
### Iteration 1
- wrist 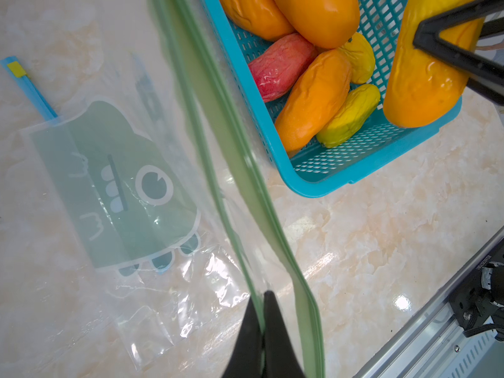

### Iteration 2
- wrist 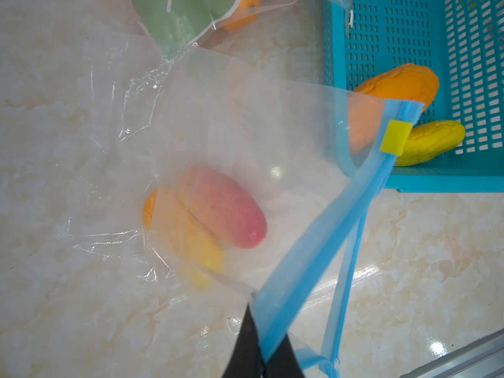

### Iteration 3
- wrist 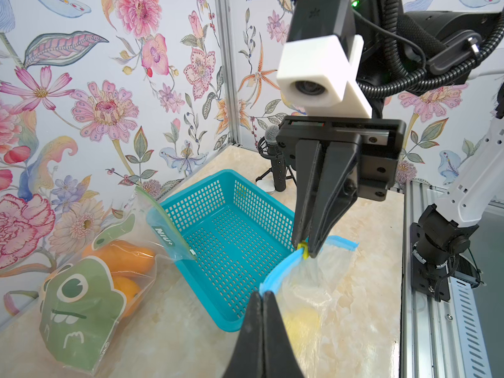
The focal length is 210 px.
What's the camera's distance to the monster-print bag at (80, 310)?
14.5 in.
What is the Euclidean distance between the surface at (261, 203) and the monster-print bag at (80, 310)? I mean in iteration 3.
15.6 in.
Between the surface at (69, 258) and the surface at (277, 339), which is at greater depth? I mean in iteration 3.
The surface at (69, 258).
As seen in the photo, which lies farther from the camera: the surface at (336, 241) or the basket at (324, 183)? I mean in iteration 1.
The surface at (336, 241).
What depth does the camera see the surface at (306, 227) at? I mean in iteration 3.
6.2 in.
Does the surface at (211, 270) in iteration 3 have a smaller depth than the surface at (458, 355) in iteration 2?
No.
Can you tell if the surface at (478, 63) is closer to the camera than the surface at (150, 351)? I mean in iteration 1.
Yes.
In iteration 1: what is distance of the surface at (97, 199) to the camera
9.4 in.
